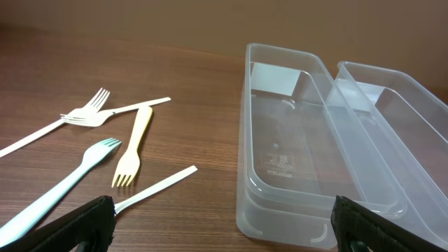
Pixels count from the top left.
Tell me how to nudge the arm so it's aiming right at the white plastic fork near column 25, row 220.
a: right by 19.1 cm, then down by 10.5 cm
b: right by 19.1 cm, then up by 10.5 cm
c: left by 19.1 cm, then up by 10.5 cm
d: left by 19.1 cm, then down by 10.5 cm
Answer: d: left by 19.1 cm, then down by 10.5 cm
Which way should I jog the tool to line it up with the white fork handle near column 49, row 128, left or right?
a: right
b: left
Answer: b: left
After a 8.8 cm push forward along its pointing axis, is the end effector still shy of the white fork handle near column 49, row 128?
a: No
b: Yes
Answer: b: Yes
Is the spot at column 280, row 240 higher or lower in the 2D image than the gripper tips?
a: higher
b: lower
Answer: b: lower
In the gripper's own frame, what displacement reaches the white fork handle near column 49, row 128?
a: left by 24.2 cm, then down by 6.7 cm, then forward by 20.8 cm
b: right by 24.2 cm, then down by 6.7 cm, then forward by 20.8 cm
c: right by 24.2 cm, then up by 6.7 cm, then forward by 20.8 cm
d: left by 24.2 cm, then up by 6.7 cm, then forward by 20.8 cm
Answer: a: left by 24.2 cm, then down by 6.7 cm, then forward by 20.8 cm
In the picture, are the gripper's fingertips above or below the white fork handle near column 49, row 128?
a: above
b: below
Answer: b: below
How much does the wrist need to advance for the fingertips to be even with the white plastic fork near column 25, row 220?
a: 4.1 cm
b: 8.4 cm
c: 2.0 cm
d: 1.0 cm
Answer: b: 8.4 cm
